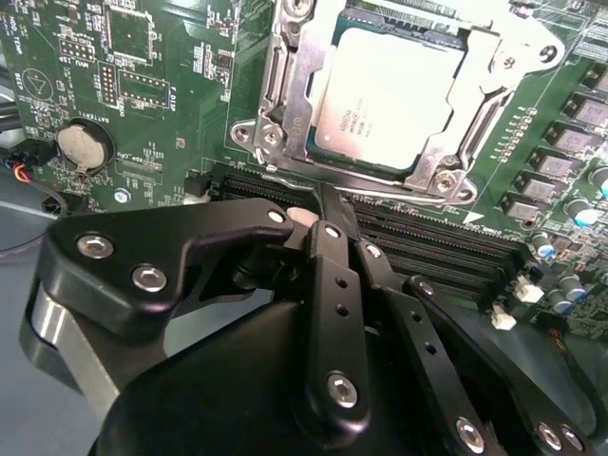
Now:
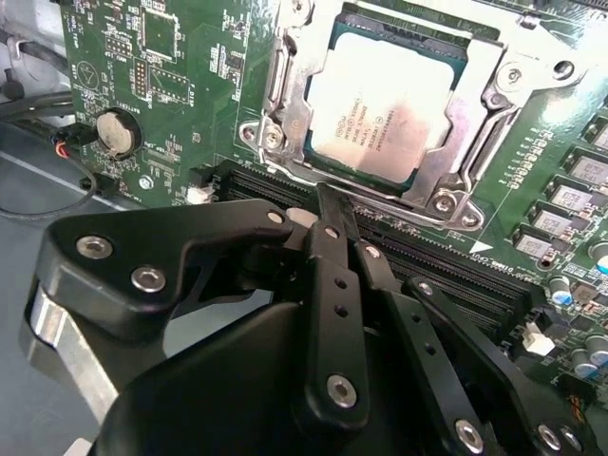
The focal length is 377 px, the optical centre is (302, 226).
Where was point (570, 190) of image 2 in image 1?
[555, 159]
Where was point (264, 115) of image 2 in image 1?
[261, 115]
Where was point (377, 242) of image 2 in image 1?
[378, 226]
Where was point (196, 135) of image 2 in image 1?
[180, 140]
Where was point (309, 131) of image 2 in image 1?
[312, 128]
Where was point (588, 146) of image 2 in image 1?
[567, 120]
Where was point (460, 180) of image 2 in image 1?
[457, 160]
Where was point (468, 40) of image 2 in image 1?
[467, 30]
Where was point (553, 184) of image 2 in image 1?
[537, 155]
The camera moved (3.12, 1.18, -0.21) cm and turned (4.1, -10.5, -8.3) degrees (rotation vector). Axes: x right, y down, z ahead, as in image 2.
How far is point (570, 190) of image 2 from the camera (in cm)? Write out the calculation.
In image 1: (555, 159)
Lens distortion: small
Corrected for the turn = (555, 159) rotated by (-4.1, 10.5, 8.3) degrees = (675, 226)
Shift in x = 675 - 570 = 105 px
Pixels from centre = 675 - 302 = 373 px
Depth = (focal length * move right - pixels from centre * move ahead) / shift = (377 * 3.12 - 373 * (-0.21)) / 105 = (1176.24 - (-78.33)) / 105 = 1254.57 / 105 = 11.9 cm
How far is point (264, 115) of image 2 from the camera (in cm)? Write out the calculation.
In image 1: (261, 115)
Lens distortion: small
Corrected for the turn = (261, 115) rotated by (-4.1, 10.5, 8.3) degrees = (344, 144)
Shift in x = 344 - 264 = 80 px
Pixels from centre = 344 - 302 = 42 px
Depth = (focal length * move right - pixels from centre * move ahead) / shift = (377 * 3.12 - 42 * (-0.21)) / 80 = (1176.24 - (-8.82)) / 80 = 1185.06 / 80 = 14.8 cm
